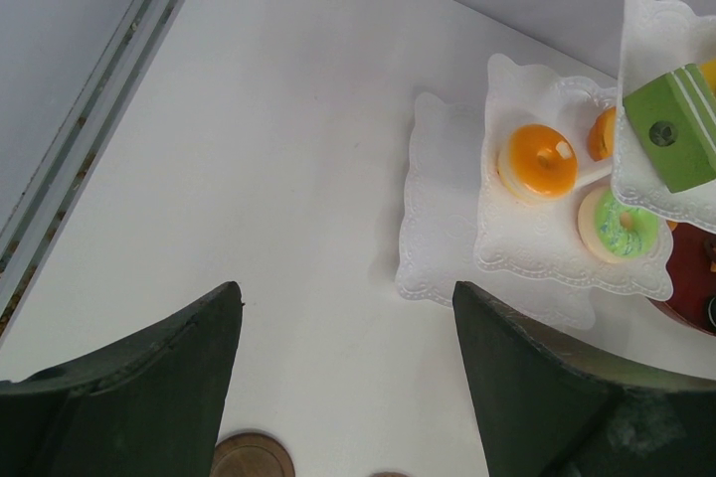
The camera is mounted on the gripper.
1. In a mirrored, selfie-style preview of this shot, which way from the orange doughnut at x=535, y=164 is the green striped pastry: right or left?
left
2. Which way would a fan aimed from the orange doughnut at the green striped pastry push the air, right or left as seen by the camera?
right
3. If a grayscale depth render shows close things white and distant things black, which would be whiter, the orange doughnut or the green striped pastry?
the green striped pastry
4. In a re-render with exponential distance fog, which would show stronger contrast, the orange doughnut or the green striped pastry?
the green striped pastry
